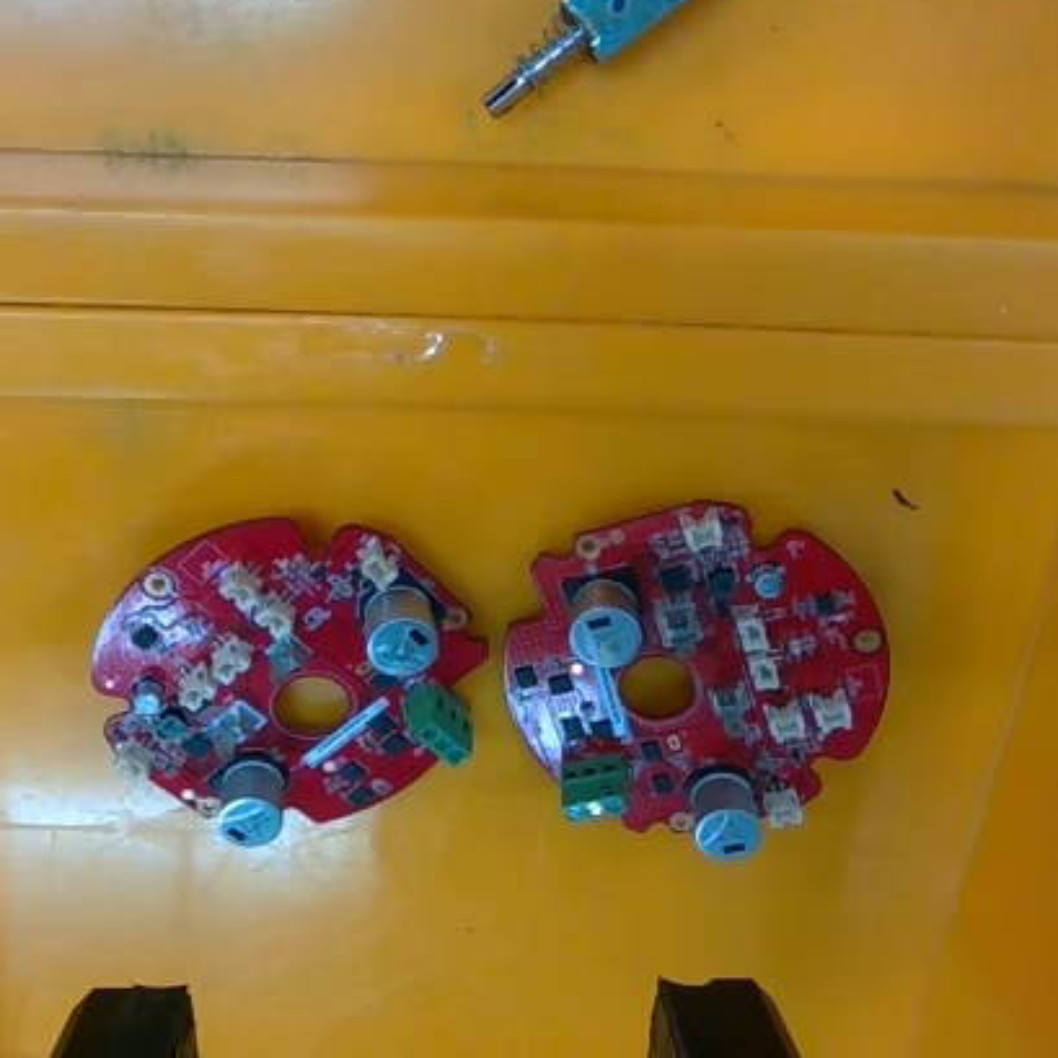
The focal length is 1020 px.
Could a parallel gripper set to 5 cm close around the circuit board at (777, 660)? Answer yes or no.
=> no
